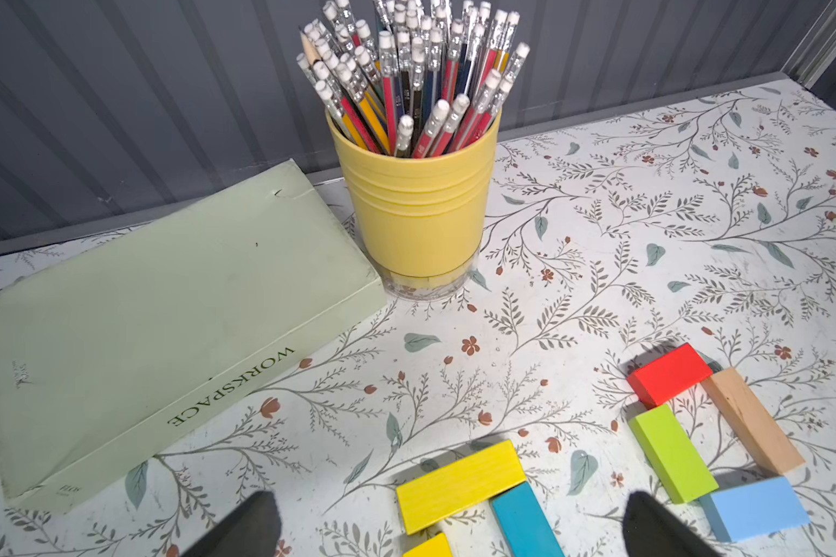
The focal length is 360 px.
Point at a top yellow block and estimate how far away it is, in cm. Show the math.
Position in the image: (458, 485)
Edges: (401, 512), (519, 459)
Size in pixels = sqrt((519 - 401)**2 + (512 - 459)**2) = 129 px
Actual size ~ 8.9 cm
Depth = focal length * actual size / size in pixels = 360 * 8.9 / 129 = 24.8 cm
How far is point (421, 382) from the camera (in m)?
0.31
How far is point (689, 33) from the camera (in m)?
0.49
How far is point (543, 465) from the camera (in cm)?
27.7
